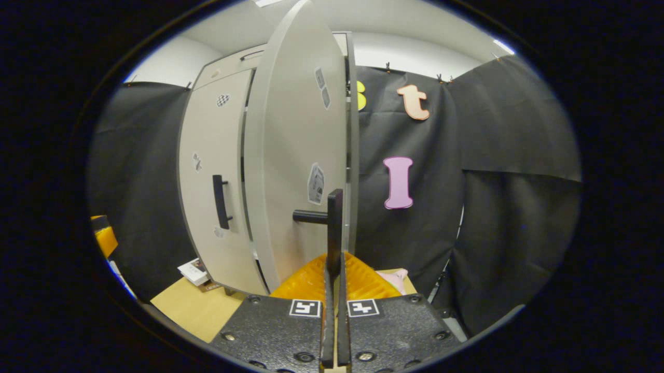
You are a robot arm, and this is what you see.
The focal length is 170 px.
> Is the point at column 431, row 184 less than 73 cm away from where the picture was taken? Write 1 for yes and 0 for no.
1
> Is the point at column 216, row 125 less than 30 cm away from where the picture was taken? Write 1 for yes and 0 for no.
1
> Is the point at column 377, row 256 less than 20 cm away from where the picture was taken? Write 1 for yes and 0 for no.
0
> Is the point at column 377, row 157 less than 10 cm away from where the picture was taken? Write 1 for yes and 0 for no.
0
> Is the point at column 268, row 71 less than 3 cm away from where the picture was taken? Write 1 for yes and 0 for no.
0
